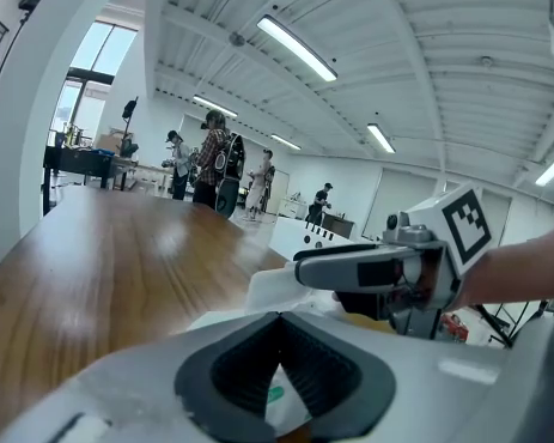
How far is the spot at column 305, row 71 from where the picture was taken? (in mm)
approximately 2320 mm
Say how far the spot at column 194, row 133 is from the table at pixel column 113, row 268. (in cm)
approximately 591 cm
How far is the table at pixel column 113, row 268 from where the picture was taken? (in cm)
approximately 22 cm
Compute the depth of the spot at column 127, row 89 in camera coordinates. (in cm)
approximately 349 cm
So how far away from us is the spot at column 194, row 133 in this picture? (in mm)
approximately 4911 mm
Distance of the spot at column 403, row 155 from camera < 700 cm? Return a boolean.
true
